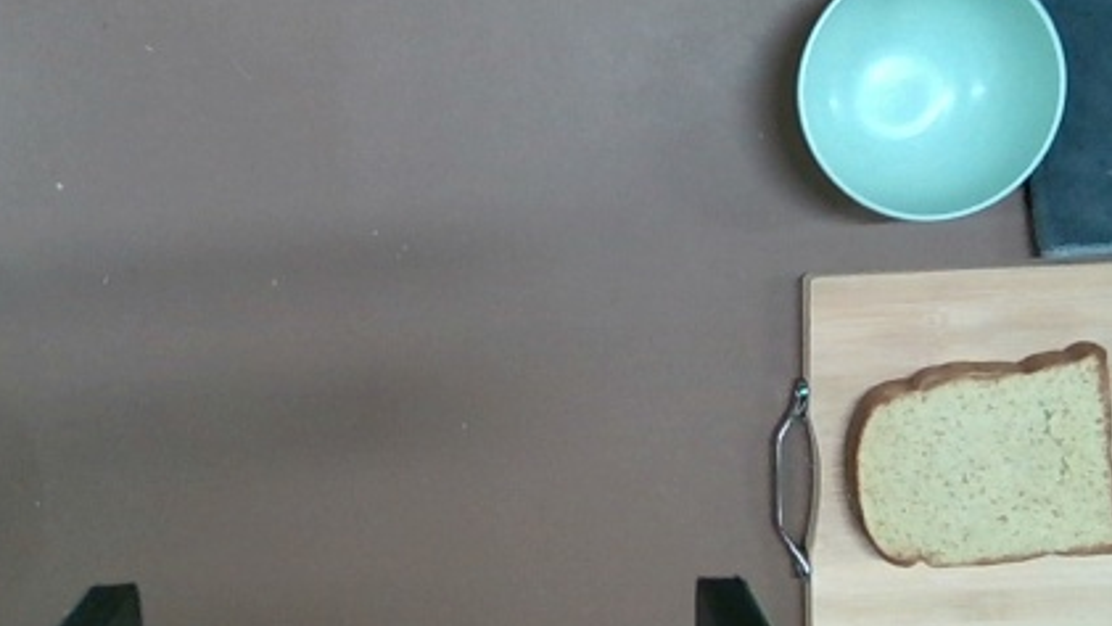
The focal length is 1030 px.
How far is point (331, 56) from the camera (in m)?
0.571
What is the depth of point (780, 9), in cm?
55.9
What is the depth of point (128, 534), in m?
0.604
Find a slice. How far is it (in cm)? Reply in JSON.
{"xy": [986, 460], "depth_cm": 54.7}
